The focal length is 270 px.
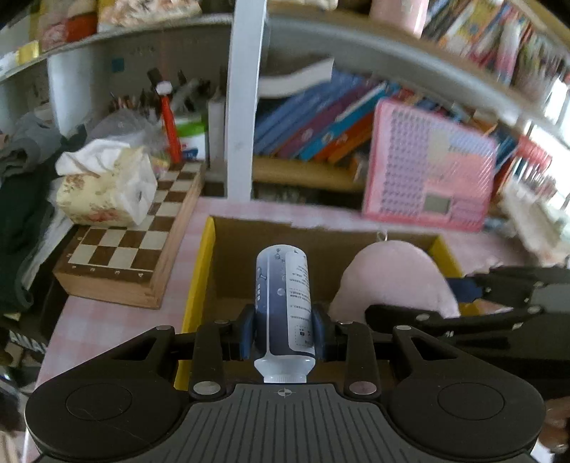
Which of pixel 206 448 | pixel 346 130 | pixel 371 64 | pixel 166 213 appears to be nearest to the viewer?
pixel 206 448

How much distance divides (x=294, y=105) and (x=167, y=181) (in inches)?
9.91

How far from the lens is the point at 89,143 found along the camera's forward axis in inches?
10.14

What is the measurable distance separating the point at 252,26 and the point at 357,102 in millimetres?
232

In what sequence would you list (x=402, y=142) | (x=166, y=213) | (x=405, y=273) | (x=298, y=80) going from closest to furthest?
(x=405, y=273) < (x=166, y=213) < (x=298, y=80) < (x=402, y=142)

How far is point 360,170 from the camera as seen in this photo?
45.0 centimetres

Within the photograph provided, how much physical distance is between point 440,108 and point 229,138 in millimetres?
406

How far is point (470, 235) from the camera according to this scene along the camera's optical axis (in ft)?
1.559

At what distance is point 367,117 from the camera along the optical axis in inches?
16.94

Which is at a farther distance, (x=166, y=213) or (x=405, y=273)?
(x=166, y=213)

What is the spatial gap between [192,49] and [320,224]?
0.522 meters

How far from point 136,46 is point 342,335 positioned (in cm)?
76.1

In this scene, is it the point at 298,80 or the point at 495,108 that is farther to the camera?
the point at 495,108

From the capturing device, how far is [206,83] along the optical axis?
50.5 centimetres

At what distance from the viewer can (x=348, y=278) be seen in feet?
0.557

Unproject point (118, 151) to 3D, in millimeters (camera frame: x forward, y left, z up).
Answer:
(276, 215, 122)

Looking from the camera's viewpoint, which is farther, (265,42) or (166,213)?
(265,42)

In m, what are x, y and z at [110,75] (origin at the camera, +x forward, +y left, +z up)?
(0.482, 0.468, 0.454)

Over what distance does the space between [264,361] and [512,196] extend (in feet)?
2.267

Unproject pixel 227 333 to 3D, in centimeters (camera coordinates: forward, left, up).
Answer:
(9.9, 2.3, -3.5)

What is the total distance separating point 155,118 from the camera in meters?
0.462

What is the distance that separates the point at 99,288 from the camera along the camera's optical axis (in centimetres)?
24.5

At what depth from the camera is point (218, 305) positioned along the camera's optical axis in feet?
0.927
